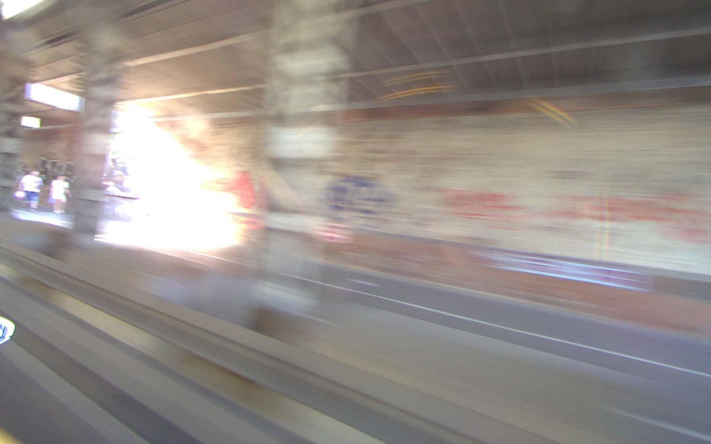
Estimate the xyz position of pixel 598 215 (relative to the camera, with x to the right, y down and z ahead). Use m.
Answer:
(4.70, -0.32, 7.09)

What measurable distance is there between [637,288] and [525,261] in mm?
1899

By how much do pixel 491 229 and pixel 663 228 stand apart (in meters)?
2.94

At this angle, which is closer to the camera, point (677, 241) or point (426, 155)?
point (677, 241)

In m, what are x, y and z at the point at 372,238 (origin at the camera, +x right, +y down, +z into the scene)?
(0.40, 0.15, 9.47)

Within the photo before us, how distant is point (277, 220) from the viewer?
9.76 feet

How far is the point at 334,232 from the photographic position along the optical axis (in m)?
10.1

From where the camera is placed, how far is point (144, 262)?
379 centimetres

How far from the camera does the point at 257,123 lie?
3028mm

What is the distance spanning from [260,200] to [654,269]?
7.14 metres

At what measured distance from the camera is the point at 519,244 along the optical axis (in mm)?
7786

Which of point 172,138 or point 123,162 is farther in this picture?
point 123,162

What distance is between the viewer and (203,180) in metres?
13.4

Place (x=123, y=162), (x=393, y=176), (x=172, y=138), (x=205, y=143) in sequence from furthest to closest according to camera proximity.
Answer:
(x=123, y=162) → (x=172, y=138) → (x=205, y=143) → (x=393, y=176)

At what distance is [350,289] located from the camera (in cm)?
699

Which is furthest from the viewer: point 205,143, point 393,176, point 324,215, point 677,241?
point 205,143

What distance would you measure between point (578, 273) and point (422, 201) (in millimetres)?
3608

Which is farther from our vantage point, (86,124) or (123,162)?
(123,162)

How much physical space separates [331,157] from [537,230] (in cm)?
564

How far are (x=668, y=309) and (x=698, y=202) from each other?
1.85 m

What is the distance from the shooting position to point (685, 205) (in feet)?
21.1

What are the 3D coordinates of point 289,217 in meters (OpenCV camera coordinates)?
(-0.57, -0.11, 3.08)

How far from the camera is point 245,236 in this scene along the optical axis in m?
3.07
